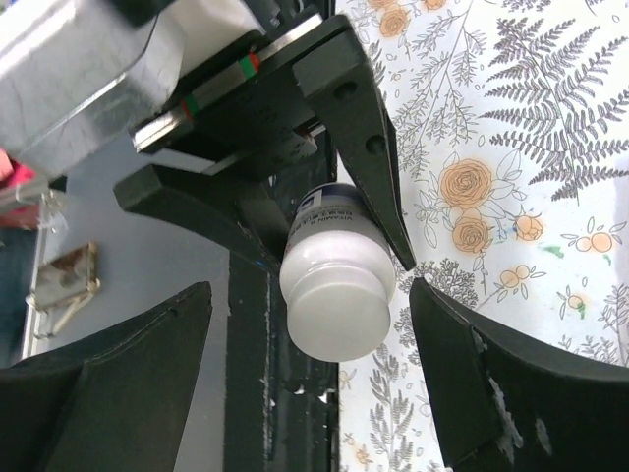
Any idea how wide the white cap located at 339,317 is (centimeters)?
About 4 centimeters across.

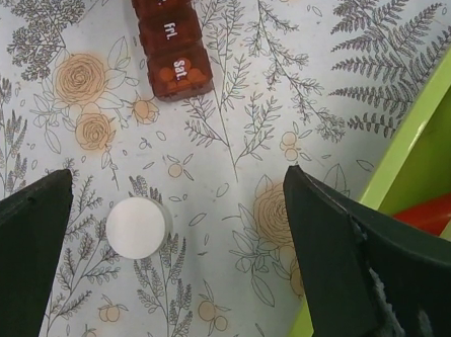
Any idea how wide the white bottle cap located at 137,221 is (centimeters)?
About 4 centimeters across.

